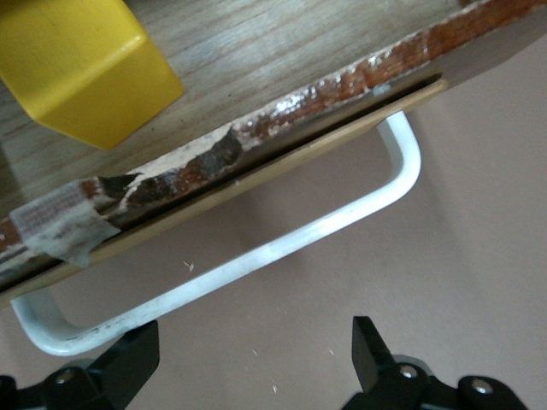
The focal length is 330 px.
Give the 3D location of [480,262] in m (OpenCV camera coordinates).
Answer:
(0.167, 0.044, 0.269)

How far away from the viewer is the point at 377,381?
0.102m

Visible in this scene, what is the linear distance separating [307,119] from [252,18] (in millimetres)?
132

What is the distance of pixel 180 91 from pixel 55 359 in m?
0.246

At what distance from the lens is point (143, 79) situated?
0.163m

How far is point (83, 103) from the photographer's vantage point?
0.498ft

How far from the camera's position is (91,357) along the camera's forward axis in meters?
0.268

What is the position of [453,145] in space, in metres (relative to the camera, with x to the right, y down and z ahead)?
(0.149, -0.053, 0.277)

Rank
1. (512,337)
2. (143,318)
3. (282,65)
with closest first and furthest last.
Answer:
(143,318), (282,65), (512,337)

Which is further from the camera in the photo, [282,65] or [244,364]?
[244,364]

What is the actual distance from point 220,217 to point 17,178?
13.7 centimetres

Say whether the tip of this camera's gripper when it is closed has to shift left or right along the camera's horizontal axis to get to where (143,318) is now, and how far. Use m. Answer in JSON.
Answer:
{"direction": "left", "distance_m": 0.042}

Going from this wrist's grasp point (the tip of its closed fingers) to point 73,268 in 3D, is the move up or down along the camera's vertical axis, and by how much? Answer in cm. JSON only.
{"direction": "up", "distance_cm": 3.9}

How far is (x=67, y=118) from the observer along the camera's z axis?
0.502ft

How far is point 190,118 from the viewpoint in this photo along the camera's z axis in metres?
0.196

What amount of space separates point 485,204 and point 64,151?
0.310 metres

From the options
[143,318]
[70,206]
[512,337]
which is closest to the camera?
[70,206]

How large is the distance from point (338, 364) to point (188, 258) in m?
0.149

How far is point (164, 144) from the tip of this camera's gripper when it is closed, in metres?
0.119

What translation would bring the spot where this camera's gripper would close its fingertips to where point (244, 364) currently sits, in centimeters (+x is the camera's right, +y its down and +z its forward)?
(-1.5, 6.4, 10.3)

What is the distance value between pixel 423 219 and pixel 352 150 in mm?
82

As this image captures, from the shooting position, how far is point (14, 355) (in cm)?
27.4

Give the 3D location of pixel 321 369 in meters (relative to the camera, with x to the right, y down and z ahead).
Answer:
(0.037, 0.129, 0.265)

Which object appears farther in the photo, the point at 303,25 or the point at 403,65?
the point at 303,25

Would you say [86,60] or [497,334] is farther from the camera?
[497,334]

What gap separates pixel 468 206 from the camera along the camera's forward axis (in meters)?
0.273

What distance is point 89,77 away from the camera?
142 millimetres
